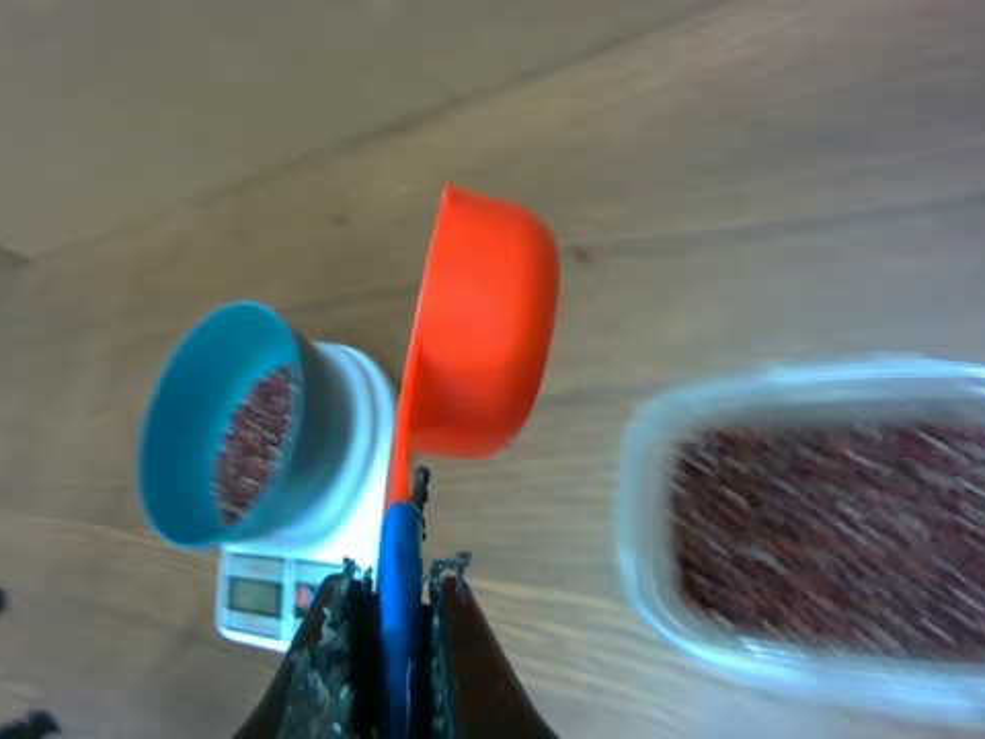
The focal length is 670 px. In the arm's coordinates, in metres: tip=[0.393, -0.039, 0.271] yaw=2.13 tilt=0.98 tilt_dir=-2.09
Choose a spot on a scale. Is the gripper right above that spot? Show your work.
Scale: at (273, 567)
Going straight down, the gripper lands at: (751, 633)
Gap right in the picture ≈ -0.315 m
Gap up in the picture ≈ 0.045 m
Picture right, in the arm's axes = (cos(yaw), sin(yaw)) = (cos(2.13), sin(2.13)) = (-0.531, 0.848)
Picture up, in the arm's axes = (-sin(yaw), cos(yaw)) = (-0.848, -0.531)
Move = gap right · picture right + gap up · picture up = -0.315 · (-0.531, 0.848) + 0.045 · (-0.848, -0.531) = (0.129, -0.291) m
Goal = tip + move = (0.393, -0.039) + (0.129, -0.291) = (0.522, -0.330) m
Length of the move = √(0.129² + (-0.291)²) = 0.318 m
Lined up (within 0.02 m)? 0.318 ≥ 0.02, so no
